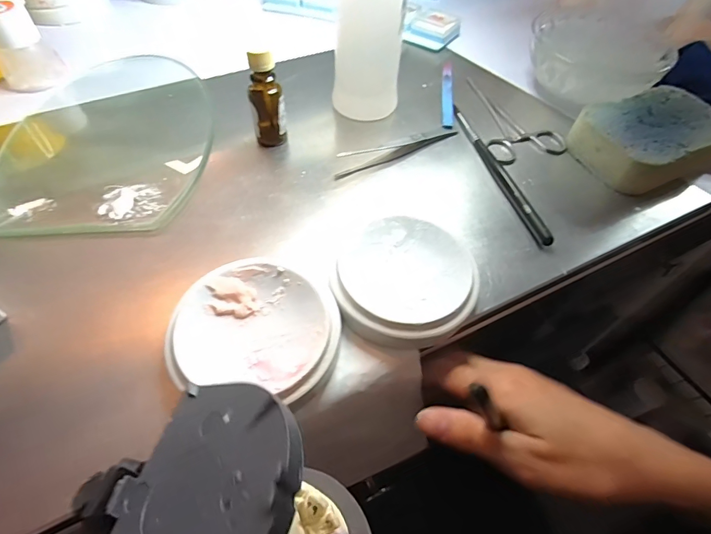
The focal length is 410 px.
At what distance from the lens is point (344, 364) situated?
23.1 centimetres

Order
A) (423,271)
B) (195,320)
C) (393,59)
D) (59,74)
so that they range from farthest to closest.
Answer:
(59,74)
(393,59)
(423,271)
(195,320)

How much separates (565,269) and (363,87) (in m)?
0.217

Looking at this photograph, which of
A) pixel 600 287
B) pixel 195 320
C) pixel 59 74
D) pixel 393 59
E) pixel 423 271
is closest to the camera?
pixel 195 320

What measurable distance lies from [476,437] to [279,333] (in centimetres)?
11.7

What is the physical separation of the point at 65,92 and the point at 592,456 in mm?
502

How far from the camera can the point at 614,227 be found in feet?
1.052

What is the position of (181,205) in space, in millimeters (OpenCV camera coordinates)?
(-126, -44, 294)

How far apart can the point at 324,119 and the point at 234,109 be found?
81mm

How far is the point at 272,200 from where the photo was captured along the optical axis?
304mm

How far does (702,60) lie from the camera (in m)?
0.390

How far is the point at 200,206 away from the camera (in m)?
0.296

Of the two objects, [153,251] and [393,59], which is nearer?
[153,251]

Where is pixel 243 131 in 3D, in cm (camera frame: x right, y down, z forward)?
(-9.7, -11.6, 35.2)

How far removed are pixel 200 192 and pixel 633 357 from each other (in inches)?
35.24

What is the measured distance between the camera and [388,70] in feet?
1.130

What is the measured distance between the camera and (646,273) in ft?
2.533

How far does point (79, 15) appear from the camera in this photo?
45.1cm

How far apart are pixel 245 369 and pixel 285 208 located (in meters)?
0.130

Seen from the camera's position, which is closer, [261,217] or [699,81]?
[261,217]

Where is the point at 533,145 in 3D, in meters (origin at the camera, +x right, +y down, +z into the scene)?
(0.154, -0.106, 0.361)

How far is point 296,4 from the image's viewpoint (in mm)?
480
